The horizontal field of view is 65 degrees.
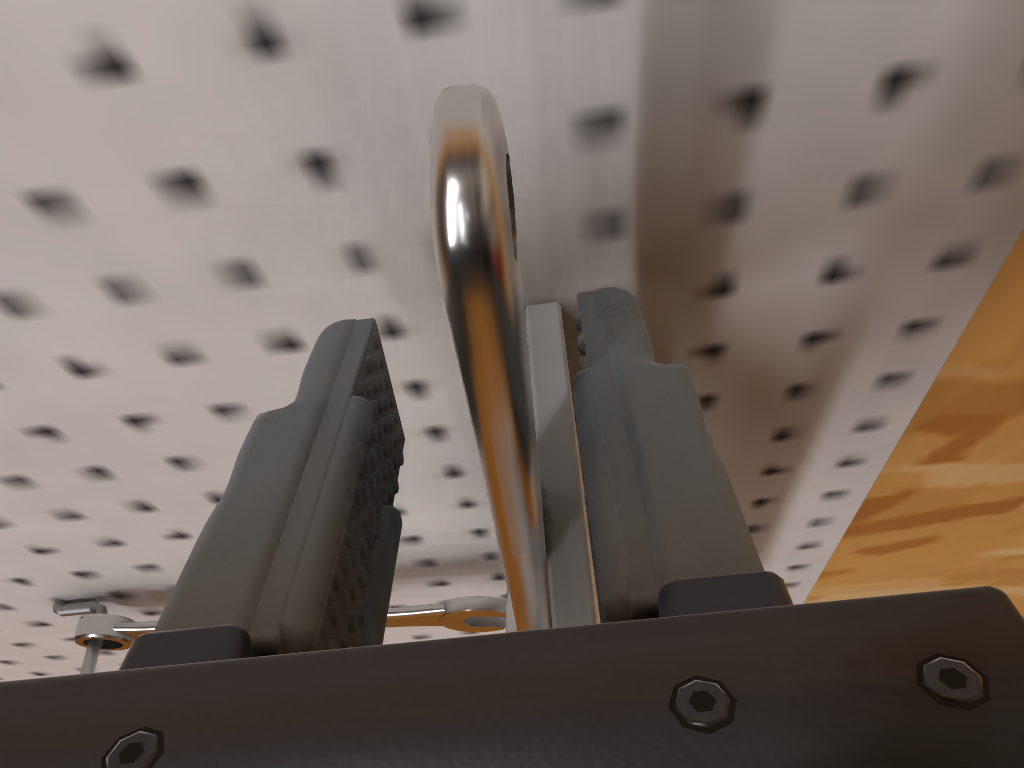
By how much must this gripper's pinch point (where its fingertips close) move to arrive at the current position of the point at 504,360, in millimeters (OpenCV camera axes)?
(4, 0, -61)

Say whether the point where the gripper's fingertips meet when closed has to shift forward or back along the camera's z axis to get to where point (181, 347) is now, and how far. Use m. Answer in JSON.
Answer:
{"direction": "forward", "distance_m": 0.036}

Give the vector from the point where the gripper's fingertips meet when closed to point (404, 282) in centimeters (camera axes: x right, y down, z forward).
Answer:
(-1.8, -1.9, 2.1)

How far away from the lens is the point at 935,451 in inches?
12.43

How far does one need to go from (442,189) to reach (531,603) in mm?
105

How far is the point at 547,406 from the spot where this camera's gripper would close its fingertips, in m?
0.02

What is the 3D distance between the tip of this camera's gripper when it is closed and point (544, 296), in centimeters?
3.5

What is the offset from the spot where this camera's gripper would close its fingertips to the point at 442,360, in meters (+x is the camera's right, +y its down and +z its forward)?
(-0.012, -0.003, 0.047)

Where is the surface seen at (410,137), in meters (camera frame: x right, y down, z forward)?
(-0.018, -0.043, 0.141)

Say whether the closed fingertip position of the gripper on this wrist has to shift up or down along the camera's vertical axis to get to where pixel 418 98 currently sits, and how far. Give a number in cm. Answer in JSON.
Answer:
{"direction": "up", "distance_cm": 4.5}

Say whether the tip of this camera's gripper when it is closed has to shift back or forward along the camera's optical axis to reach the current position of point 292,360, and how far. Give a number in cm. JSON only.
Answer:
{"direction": "forward", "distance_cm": 4.3}

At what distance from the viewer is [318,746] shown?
0.06m

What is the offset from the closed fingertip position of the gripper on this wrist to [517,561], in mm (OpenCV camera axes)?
(6, 34, -11)

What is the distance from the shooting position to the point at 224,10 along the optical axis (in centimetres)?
11.9

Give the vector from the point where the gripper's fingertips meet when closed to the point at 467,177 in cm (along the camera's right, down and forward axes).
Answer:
(0.1, -1.6, -7.8)

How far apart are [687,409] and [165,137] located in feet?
0.33

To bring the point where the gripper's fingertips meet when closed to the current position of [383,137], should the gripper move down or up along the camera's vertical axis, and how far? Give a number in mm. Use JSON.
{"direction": "up", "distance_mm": 40}

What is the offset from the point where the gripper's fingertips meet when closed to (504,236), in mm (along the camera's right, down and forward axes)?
(4, -12, -74)

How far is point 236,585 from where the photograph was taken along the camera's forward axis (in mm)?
90
